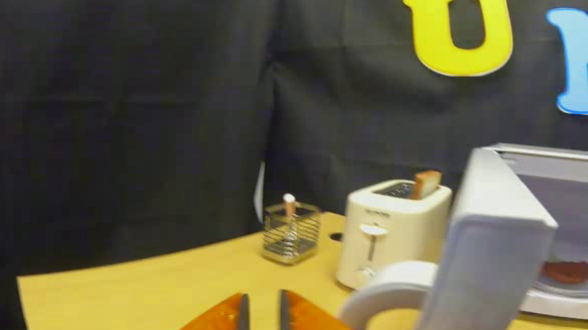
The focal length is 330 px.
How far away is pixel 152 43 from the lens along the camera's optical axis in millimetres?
812

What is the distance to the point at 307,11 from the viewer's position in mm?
1026

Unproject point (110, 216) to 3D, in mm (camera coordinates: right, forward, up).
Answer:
(-510, 816, -168)

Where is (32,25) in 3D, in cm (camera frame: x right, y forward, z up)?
(-66.0, 57.7, 41.5)

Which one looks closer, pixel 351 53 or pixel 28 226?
pixel 28 226

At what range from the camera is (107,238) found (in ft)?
2.672

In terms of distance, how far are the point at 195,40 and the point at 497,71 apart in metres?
0.847

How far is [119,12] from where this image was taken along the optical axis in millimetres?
727

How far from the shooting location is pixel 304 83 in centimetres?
103.9

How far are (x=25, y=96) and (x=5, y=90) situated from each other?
0.064 meters

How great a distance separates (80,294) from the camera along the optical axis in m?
0.394

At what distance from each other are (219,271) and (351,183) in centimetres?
53.2

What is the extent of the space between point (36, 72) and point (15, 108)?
12.0 centimetres

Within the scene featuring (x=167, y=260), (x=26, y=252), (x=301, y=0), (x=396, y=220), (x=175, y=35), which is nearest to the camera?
(x=396, y=220)

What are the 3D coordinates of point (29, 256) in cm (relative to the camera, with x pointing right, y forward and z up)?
(-71.4, 65.9, -29.4)

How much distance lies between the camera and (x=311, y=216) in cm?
58.7

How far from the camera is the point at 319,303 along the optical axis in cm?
43.1

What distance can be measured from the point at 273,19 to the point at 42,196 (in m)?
0.964

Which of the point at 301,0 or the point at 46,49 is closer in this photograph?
the point at 46,49

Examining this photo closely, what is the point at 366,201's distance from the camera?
437 mm

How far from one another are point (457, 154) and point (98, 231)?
989mm

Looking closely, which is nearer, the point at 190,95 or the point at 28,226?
the point at 28,226

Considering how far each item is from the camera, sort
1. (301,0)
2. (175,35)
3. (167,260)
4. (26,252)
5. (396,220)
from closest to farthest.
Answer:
(396,220)
(167,260)
(26,252)
(175,35)
(301,0)
